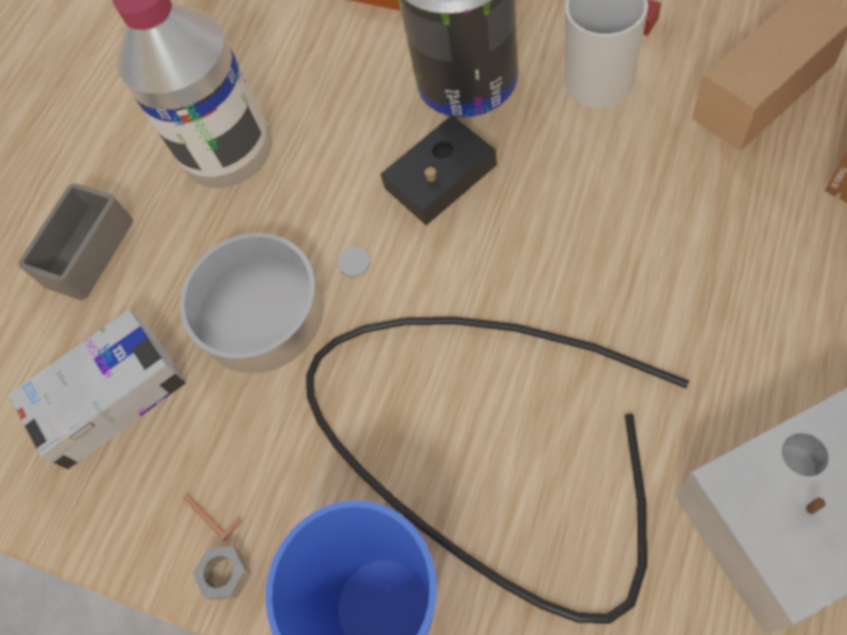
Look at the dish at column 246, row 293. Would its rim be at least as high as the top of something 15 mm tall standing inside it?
Yes.
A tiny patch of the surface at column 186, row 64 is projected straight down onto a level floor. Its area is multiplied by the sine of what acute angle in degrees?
36°.
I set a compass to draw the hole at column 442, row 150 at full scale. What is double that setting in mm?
15 mm.
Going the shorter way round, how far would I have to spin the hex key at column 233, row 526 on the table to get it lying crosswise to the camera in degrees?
41°.
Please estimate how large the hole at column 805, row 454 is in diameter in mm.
21 mm.
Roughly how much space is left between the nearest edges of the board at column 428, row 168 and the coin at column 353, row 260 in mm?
41 mm.
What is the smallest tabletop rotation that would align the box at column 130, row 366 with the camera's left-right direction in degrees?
38°.
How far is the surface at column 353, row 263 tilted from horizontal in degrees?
0°.
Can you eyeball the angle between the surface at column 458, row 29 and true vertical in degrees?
0°.
